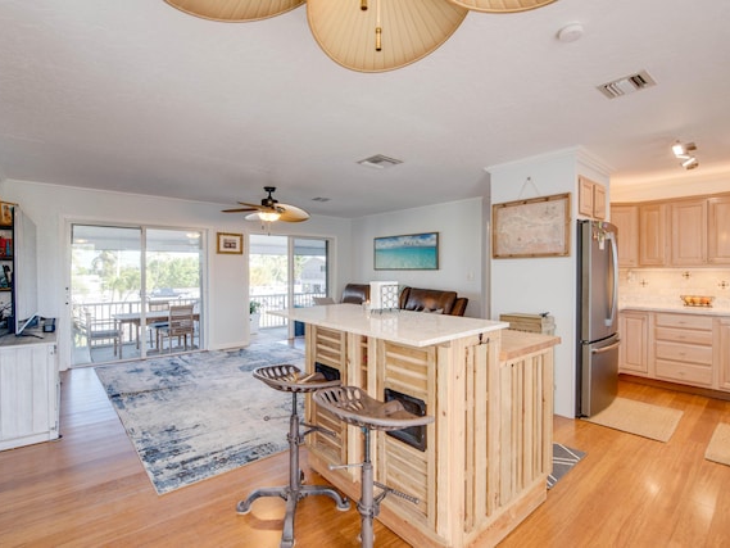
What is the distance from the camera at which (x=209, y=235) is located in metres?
6.15

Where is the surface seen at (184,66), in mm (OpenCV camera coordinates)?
(-1018, -1170, 2063)

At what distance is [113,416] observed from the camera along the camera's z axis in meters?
3.50

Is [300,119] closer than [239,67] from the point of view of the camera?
No

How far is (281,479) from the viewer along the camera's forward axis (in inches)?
98.0

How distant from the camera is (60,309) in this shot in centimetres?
496

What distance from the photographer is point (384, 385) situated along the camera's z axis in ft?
6.58

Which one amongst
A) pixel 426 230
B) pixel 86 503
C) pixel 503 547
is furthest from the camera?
pixel 426 230

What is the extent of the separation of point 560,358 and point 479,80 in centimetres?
270

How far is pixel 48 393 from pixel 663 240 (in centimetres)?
662

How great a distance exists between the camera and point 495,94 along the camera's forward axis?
2366 mm

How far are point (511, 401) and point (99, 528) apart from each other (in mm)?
2354

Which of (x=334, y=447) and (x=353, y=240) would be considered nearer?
(x=334, y=447)

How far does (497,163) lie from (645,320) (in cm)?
268

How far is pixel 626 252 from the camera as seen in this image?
15.8 feet

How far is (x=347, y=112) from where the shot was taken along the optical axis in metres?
2.66

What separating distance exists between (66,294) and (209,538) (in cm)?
461

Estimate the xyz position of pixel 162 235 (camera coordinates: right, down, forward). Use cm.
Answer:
(-320, -61, 579)

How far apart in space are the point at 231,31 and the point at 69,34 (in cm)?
80

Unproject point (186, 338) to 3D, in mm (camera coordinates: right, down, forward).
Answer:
(-2949, 1062, 6064)

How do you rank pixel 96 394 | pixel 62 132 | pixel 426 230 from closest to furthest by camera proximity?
pixel 62 132 < pixel 96 394 < pixel 426 230

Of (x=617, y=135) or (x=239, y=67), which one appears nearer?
(x=239, y=67)

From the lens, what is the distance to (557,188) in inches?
140
